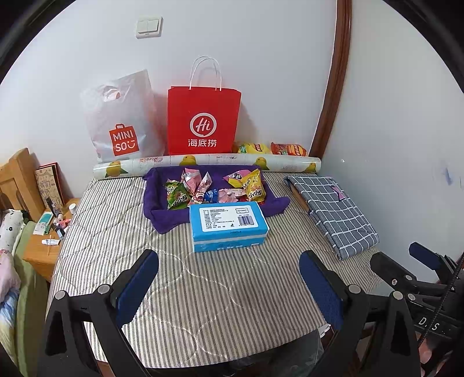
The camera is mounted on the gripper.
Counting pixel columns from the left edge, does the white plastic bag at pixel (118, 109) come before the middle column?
yes
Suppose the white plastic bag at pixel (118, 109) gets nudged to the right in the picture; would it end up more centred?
yes
